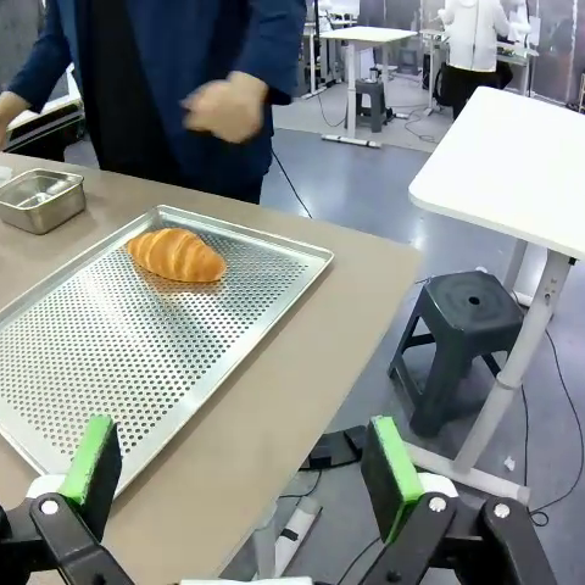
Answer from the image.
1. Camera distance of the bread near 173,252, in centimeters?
51.8 centimeters
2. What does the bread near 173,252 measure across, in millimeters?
62 millimeters
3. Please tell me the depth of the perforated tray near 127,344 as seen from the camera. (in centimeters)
46.0 centimeters
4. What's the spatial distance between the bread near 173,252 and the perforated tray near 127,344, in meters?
0.126 meters
